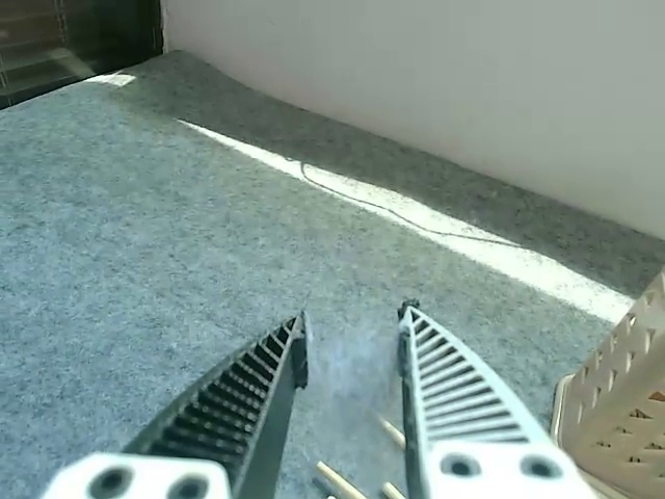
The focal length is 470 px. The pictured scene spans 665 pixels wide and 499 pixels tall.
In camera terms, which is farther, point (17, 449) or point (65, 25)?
point (65, 25)

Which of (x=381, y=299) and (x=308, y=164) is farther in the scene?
(x=308, y=164)

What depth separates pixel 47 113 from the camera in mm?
469

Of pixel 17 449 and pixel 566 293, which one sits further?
pixel 566 293

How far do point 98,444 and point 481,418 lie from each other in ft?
0.72

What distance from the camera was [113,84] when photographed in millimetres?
532

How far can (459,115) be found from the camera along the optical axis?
19.14 inches

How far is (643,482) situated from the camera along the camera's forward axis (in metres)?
0.24

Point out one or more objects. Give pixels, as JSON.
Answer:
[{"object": "thin cable", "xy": [411, 222]}]

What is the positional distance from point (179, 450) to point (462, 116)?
46.7cm

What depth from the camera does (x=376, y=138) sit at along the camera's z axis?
20.68 inches

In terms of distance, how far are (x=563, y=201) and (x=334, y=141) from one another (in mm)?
246

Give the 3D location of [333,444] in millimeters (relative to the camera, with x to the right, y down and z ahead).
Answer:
(0, 105, 254)

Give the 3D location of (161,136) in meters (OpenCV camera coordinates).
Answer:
(-0.170, -0.113, 0.468)

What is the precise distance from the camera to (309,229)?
1.284ft

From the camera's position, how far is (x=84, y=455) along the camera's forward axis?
0.23 meters

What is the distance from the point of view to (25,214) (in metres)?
0.36

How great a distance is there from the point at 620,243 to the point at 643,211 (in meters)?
0.04
